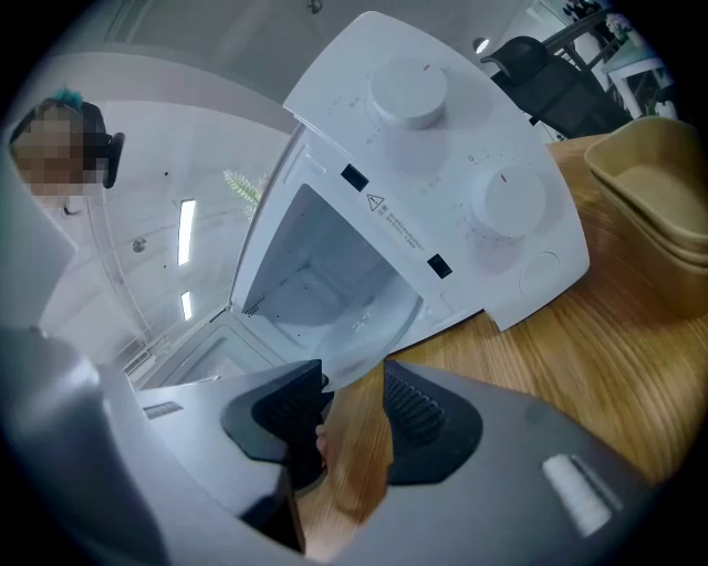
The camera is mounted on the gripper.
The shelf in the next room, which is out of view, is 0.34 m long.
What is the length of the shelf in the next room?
The shelf is 0.34 m long.
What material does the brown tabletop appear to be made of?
Wood, or a wood-look finish
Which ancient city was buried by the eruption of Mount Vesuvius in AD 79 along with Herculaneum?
Pompeii
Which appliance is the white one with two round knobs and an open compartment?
It is a microwave oven.
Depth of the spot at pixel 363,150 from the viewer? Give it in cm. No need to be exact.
9 cm.
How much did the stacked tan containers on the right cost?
Can't tell from the photo
